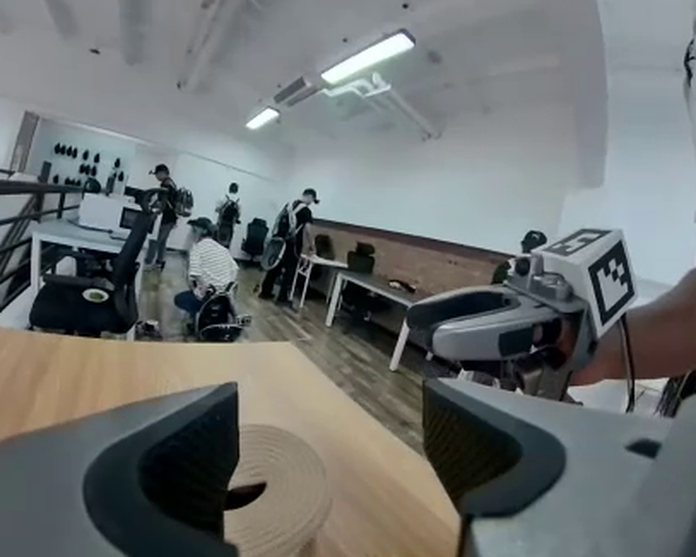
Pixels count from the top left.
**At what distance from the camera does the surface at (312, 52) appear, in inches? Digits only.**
100.6

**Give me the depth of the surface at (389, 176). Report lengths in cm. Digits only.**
359.1

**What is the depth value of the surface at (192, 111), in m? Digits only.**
4.057

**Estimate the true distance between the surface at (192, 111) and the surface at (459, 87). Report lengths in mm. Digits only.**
4845

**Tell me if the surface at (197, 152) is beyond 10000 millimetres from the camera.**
No.

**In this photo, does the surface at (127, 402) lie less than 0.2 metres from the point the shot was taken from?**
No.

